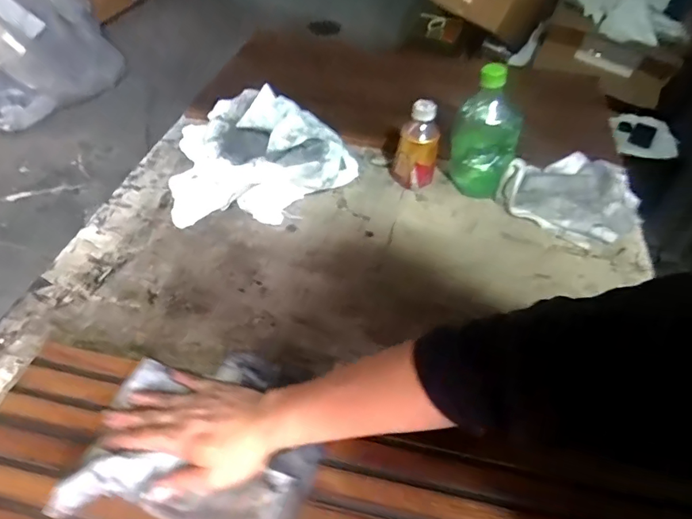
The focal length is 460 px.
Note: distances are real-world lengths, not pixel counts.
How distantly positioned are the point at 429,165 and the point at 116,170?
78.03 inches

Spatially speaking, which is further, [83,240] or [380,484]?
[83,240]

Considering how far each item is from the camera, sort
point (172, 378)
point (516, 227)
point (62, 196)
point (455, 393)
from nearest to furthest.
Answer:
point (455, 393), point (172, 378), point (516, 227), point (62, 196)

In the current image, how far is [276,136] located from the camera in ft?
2.239

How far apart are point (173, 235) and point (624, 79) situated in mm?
2418

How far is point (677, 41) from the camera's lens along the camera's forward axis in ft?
7.308

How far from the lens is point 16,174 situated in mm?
2068

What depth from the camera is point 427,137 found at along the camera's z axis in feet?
2.210

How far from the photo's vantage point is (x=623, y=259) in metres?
0.654

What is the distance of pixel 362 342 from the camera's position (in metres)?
0.538

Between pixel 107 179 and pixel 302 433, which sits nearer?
pixel 302 433

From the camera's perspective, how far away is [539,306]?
31.5 cm

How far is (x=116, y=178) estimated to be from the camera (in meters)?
2.241

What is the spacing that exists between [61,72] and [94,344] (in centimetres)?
211.9

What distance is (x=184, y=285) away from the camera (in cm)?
58.7

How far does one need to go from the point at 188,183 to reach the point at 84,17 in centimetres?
216.6

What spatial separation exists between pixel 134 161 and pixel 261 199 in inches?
72.29

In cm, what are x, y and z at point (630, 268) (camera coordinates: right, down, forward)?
(40.4, 1.3, 64.2)

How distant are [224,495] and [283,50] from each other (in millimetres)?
943

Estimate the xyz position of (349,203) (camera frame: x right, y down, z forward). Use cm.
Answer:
(0.5, -8.4, 69.2)

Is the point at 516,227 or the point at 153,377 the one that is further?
the point at 516,227

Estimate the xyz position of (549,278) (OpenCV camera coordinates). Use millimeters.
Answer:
(279, 26, 624)

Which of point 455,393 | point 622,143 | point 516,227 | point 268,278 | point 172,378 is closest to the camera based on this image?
point 455,393
